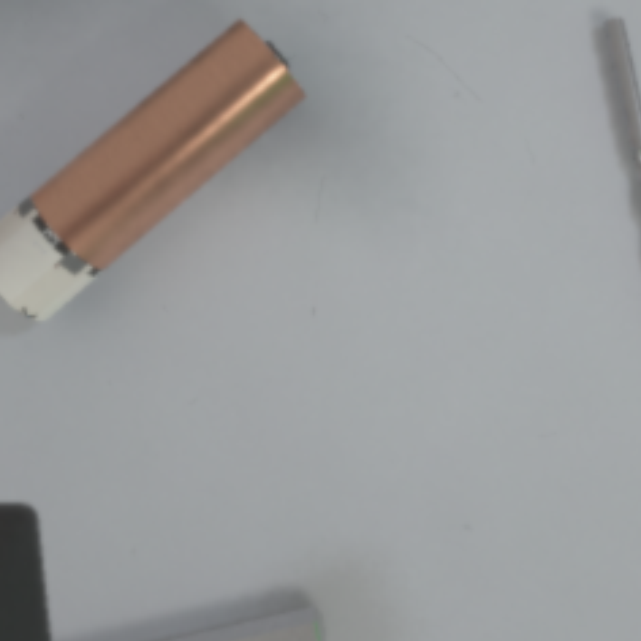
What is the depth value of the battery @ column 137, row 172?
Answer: 6.8 inches.
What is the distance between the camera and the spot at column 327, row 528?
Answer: 7.2 inches.
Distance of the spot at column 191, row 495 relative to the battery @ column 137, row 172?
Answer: 2.6 inches.
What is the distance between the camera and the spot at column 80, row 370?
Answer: 7.6 inches.
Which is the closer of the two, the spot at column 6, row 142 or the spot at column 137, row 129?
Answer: The spot at column 137, row 129.
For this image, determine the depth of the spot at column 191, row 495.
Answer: 7.4 inches.
